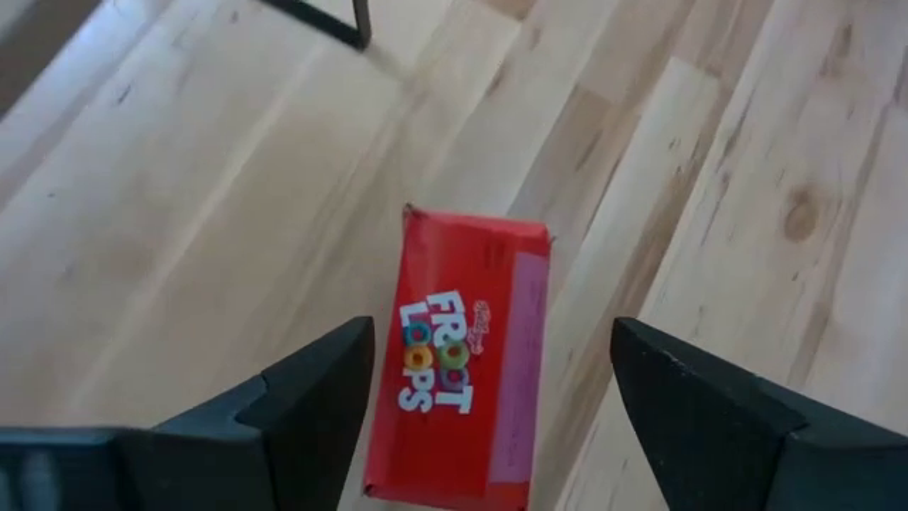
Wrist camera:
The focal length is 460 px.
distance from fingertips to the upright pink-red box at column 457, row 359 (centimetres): 1.2
